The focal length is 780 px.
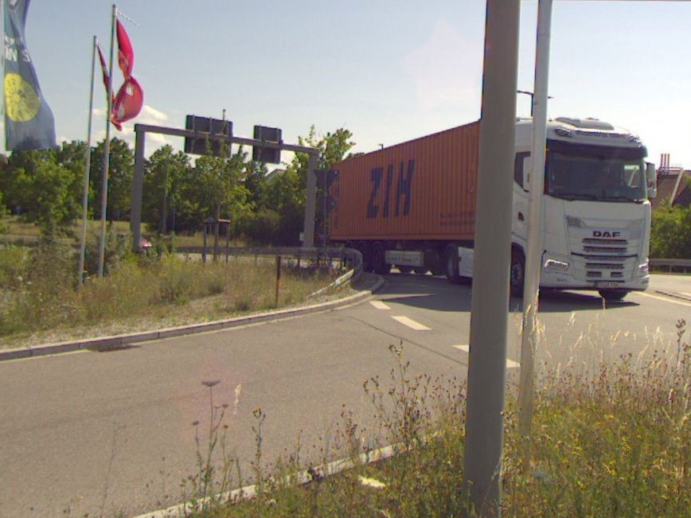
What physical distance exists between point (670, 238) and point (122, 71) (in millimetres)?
40653

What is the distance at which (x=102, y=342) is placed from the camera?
8.91 metres

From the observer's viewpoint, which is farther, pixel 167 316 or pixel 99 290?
pixel 99 290

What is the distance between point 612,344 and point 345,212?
1952cm

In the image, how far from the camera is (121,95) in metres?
21.7

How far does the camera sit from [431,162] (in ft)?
70.5

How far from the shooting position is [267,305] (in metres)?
12.5

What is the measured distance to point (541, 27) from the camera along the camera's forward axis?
4.07 m

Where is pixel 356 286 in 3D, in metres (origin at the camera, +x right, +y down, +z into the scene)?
(0.22, 0.51, 15.76)

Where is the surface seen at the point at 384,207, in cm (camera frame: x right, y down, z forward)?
(126, -159, 2489)

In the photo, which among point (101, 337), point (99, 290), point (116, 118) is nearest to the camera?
point (101, 337)

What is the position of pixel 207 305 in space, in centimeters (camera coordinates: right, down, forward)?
(-226, 71, 1295)

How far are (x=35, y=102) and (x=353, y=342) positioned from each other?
11964mm

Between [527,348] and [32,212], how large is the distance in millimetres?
24635

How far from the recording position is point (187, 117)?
44064mm

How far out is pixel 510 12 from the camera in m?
3.10

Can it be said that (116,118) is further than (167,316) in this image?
Yes

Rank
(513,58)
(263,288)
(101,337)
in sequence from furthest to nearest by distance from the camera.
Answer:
1. (263,288)
2. (101,337)
3. (513,58)

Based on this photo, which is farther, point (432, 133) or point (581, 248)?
point (432, 133)

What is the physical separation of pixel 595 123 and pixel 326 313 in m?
8.01

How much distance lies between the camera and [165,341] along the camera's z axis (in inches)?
357

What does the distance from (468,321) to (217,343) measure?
12.8 ft

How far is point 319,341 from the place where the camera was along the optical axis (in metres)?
9.13
